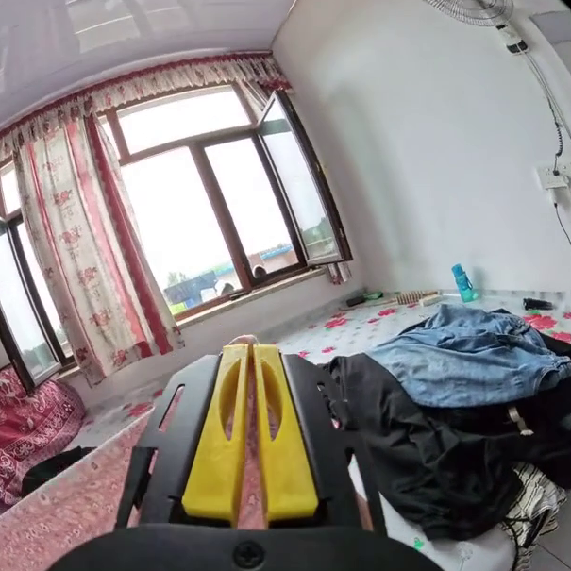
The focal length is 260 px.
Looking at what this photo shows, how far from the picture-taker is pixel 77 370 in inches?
59.91

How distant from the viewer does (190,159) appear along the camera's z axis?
7.408 ft

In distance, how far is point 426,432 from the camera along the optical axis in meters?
0.531

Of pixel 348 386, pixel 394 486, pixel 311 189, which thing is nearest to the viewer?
pixel 394 486

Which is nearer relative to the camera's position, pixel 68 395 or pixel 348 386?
pixel 348 386

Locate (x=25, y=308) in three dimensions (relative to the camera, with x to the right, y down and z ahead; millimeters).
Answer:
(-2059, 46, 1486)

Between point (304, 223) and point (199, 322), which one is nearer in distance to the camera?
point (199, 322)

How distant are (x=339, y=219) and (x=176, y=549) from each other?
209.8 cm

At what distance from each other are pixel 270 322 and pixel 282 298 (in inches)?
8.84

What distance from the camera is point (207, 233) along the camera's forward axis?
7.488 feet

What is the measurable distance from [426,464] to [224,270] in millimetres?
2123

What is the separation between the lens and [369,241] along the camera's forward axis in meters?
2.296

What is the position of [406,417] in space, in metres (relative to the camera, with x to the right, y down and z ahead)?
(0.329, 0.321, 0.604)

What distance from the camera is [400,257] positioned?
2.049m

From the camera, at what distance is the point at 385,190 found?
1928 millimetres

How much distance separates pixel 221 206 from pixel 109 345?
1520mm

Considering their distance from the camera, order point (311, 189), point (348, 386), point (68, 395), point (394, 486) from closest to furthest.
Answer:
1. point (394, 486)
2. point (348, 386)
3. point (68, 395)
4. point (311, 189)

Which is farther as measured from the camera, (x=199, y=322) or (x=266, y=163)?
(x=266, y=163)

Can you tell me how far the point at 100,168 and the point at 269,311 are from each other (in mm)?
1825

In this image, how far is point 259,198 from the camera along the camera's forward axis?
2528 mm

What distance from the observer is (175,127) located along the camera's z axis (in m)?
2.176

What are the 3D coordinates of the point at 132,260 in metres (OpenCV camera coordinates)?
(-1.082, -0.221, 1.728)

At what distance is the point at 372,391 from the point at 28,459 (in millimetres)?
1671
